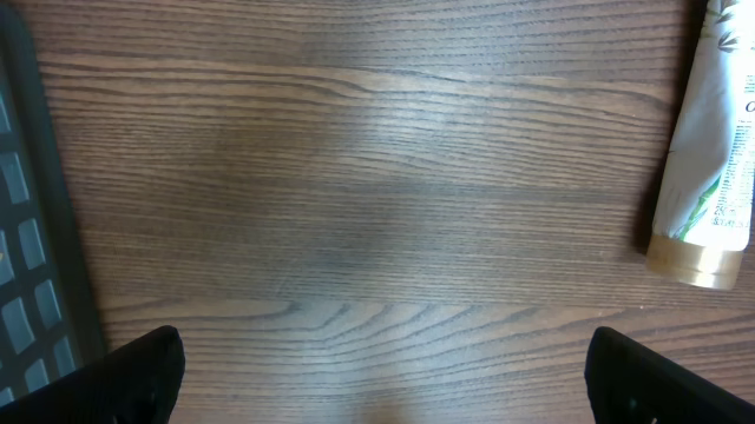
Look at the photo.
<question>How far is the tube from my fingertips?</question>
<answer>0.250 m.</answer>
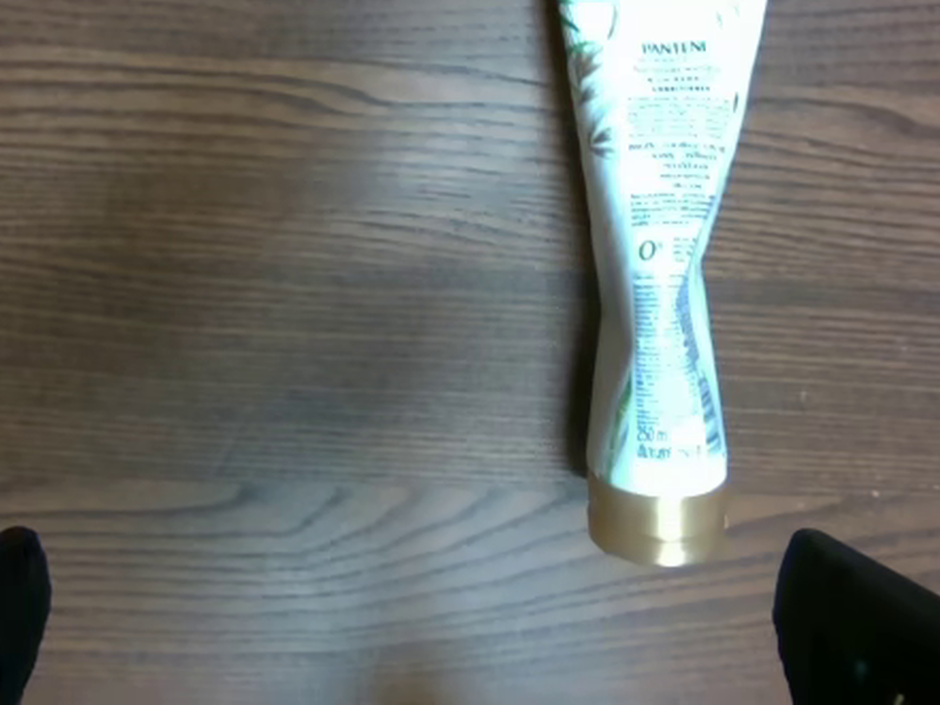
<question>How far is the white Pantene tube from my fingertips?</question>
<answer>0.204 m.</answer>
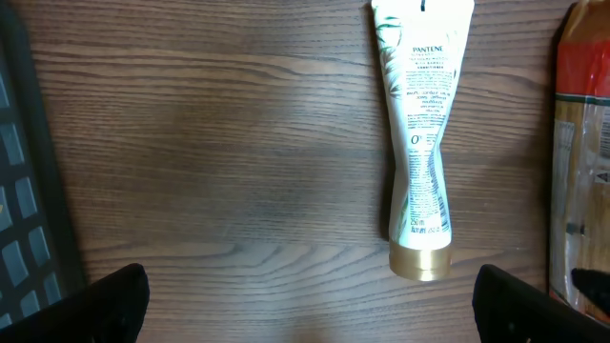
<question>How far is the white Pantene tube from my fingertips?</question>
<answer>0.205 m.</answer>
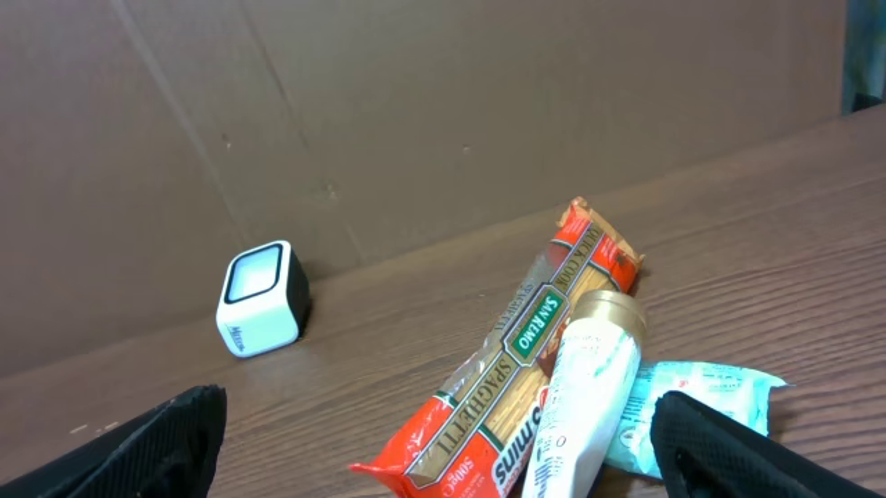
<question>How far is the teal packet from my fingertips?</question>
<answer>0.228 m.</answer>
